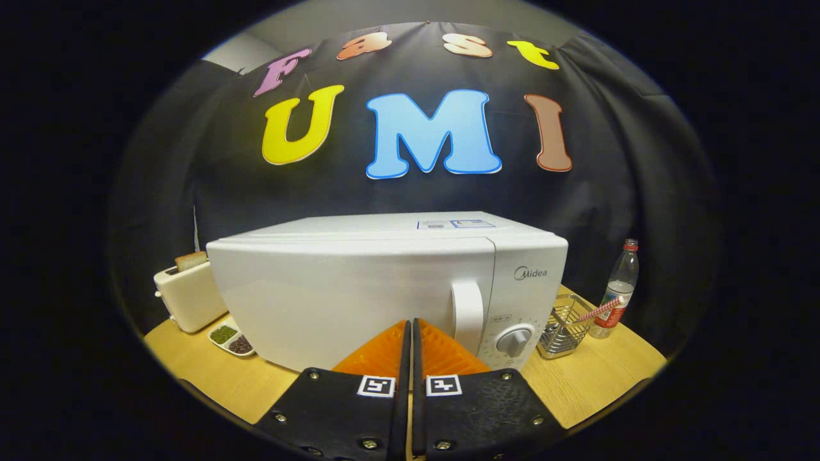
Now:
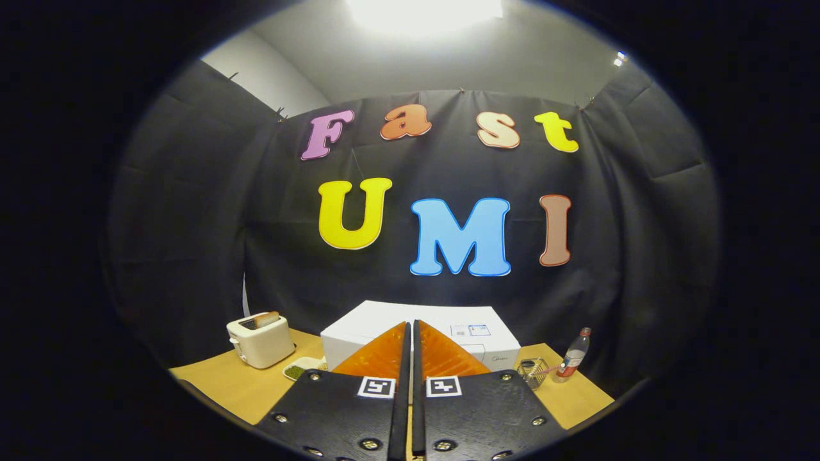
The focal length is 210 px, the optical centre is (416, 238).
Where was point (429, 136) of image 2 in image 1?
[389, 50]
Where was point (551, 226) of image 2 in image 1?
[543, 125]
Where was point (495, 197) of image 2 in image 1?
[470, 89]
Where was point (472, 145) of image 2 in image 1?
[438, 54]
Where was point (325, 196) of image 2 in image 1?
[270, 118]
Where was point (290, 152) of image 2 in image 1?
[244, 95]
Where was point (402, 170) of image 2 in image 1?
[357, 79]
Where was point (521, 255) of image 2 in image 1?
[511, 152]
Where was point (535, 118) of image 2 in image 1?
[508, 42]
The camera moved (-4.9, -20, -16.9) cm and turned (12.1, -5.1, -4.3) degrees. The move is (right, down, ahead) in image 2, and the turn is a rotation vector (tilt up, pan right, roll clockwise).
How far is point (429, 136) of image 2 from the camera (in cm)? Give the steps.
Same point in image 1: (389, 50)
Lens distortion: too large to triangulate
Depth: about 74.7 cm
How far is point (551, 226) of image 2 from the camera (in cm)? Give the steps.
Same point in image 1: (543, 125)
Lens distortion: too large to triangulate
Depth: about 64.4 cm
